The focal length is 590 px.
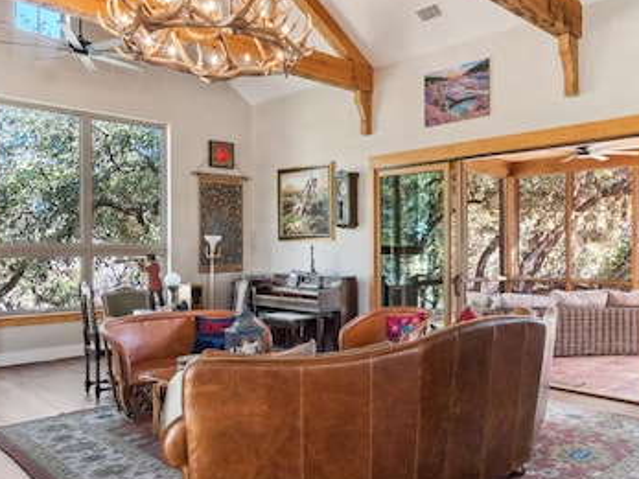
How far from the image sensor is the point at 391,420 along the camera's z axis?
97.8 inches

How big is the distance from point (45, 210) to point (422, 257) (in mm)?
4435

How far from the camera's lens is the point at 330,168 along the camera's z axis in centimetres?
769

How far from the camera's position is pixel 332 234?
772 cm

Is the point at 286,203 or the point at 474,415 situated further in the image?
the point at 286,203

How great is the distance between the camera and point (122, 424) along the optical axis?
4658 mm

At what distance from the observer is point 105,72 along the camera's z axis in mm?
7781

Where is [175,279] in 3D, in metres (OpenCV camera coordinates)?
(-1.48, 0.41, 6.68)

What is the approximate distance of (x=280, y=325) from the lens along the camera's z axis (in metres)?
7.23

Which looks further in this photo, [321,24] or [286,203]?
[286,203]

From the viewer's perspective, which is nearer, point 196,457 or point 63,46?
point 196,457

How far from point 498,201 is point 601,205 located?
1685 millimetres

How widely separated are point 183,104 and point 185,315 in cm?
417

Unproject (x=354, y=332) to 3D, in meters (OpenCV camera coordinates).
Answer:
(0.28, 0.69, 4.47)

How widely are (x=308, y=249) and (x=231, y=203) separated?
147 cm

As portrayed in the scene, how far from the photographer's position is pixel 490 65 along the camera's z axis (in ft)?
18.9

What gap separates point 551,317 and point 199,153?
615 cm

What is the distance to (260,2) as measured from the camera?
356 cm

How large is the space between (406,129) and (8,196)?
4530 millimetres

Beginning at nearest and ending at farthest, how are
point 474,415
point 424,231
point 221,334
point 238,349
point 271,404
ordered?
1. point 271,404
2. point 474,415
3. point 238,349
4. point 221,334
5. point 424,231

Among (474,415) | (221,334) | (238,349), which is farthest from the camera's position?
(221,334)

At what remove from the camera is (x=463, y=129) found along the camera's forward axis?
6049 millimetres

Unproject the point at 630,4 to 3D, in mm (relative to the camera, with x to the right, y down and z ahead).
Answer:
(2620, -1987, 4570)
